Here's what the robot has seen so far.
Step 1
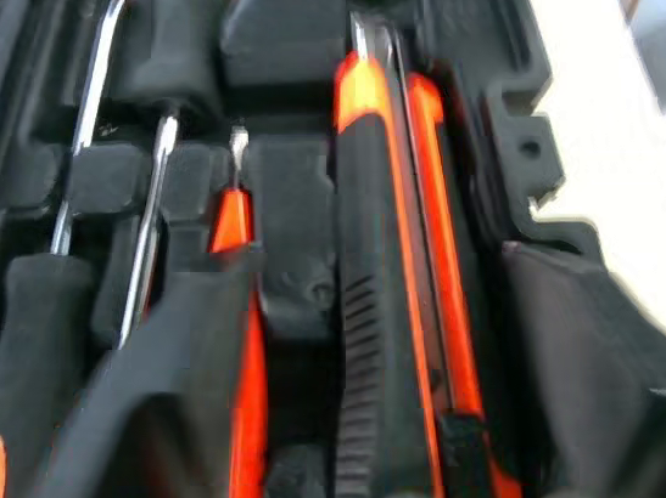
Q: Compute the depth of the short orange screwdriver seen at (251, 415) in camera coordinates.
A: Somewhere near 3.9 inches.
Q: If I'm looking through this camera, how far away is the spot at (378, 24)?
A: It's roughly 5.4 inches from the lens.
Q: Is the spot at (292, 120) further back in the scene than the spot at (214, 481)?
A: Yep
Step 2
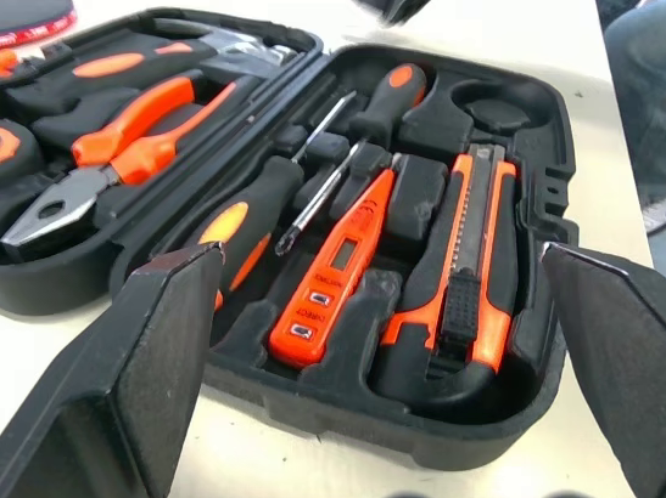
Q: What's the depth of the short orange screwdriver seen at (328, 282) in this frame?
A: Estimated at 6.6 inches.
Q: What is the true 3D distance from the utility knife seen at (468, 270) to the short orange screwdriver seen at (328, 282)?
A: 2.0 inches or so.
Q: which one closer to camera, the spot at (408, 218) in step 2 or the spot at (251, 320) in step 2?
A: Should be the spot at (251, 320) in step 2.
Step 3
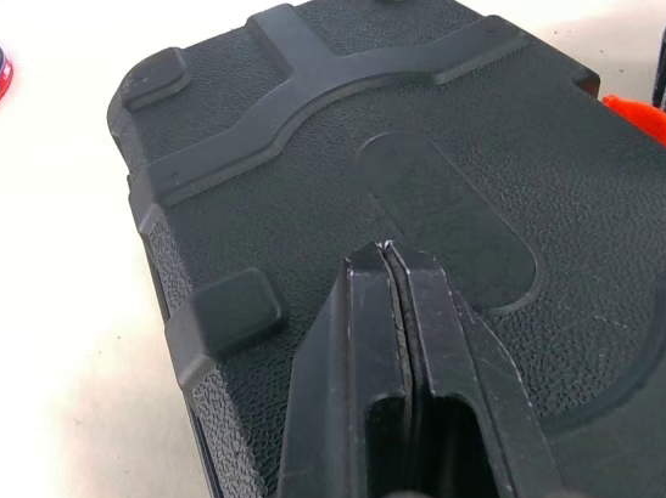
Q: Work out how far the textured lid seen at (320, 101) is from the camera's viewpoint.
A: About 6.0 inches from the camera.
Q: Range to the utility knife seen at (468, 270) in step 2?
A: 6.8 inches from the camera.
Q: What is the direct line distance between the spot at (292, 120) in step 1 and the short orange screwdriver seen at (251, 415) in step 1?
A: I'd say 3.3 inches.
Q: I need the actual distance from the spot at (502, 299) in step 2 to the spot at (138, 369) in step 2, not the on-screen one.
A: Looks like 5.1 inches.
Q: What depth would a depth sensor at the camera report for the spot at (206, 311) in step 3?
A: The depth is 4.5 inches.
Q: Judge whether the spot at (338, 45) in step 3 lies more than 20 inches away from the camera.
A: Nope
